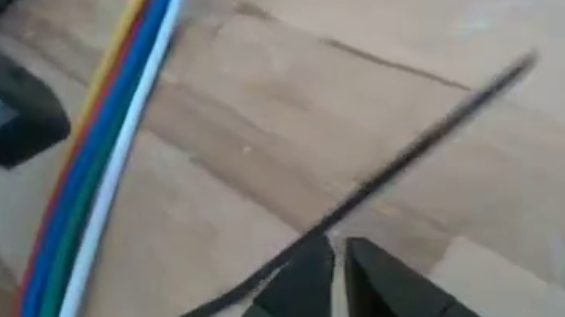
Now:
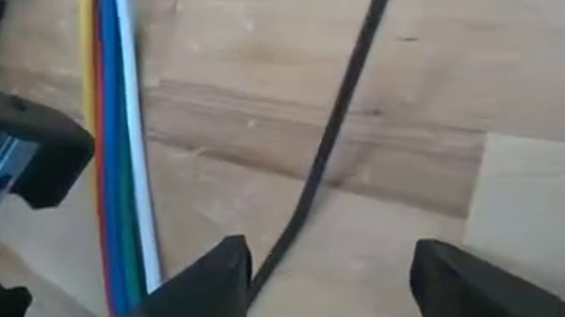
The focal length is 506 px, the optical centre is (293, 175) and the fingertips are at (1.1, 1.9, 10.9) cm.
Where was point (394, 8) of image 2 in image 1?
[420, 107]
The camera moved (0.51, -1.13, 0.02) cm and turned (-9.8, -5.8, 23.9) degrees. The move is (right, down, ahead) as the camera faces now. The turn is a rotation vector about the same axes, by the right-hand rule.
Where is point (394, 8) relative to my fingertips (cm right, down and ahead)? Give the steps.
Match in image 1: (420, 107)
Lens distortion: small
With the camera's turn undone = (420, 107) rotated by (9.8, 5.8, -23.9) degrees = (422, -46)
Parallax in y = -46 - 8 = -54 px
Pixels from centre = -46 - 175 = -221 px
Depth = (focal length * move down - pixels from centre * move ahead) / parallax = (506 * (-1.13) - (-221) * 0.02) / (-54) = (-571.78 - (-4.42)) / (-54) = -567.36 / (-54) = 10.5 cm
Right of the camera = (x - centre x) * depth / focal length = (394 - 293) * 10.5 / 506 = 2.1 cm
Down from the camera = (y - centre y) * depth / focal length = (8 - 175) * 10.5 / 506 = -3.5 cm
From the fingertips = (right, down, depth) - fingertips = (2.1, -3.5, 10.5) - (1.1, 1.9, 10.9) = (1.0, -5.4, -0.4) cm
Is that point where the fingertips would close? no
